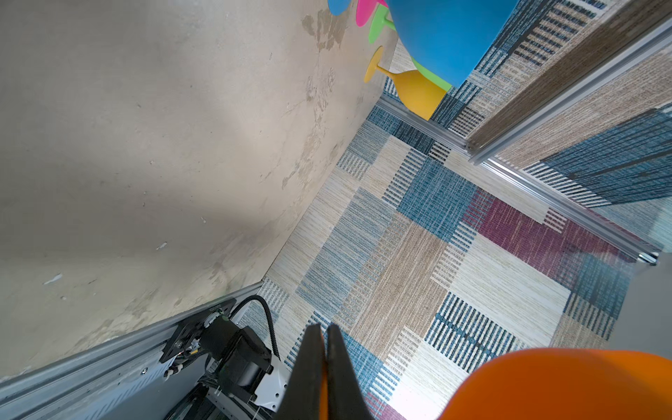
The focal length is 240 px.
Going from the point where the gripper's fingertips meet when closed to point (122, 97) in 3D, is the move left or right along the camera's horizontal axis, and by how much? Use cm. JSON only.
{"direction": "left", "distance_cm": 11.5}

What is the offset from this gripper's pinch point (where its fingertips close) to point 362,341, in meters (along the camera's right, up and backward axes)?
(0.125, -0.349, -0.632)

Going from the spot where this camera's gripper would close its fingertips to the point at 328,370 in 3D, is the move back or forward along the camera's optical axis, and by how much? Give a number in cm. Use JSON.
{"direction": "back", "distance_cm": 2.3}

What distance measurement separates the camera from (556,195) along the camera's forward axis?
74.2cm

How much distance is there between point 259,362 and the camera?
0.403 meters

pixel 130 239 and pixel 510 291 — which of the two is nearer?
pixel 130 239

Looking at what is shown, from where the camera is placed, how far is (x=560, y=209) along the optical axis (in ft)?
2.477

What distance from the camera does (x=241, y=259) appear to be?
18.29 inches

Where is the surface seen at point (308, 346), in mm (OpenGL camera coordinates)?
(-5, -45, -79)

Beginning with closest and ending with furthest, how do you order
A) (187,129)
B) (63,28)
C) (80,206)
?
(63,28) < (80,206) < (187,129)

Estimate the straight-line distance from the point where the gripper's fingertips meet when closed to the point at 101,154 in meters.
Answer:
0.163

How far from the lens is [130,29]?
0.123m

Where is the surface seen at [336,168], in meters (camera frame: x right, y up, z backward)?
(0.048, 0.118, -0.846)

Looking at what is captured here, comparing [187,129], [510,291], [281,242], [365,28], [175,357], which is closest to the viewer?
[187,129]

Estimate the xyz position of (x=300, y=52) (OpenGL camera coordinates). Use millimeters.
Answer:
(-25, 160, -267)

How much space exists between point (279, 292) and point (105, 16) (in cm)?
75.4

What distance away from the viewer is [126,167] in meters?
0.161

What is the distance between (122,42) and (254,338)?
436 mm

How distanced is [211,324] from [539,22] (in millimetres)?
817

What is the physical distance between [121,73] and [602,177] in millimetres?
967

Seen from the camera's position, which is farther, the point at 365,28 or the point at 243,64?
the point at 365,28

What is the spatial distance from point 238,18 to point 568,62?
2.095 feet

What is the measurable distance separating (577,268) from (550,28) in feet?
2.206

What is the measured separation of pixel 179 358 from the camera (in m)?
0.449

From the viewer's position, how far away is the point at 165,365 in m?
0.404

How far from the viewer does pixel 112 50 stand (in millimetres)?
121

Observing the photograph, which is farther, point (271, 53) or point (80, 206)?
point (271, 53)
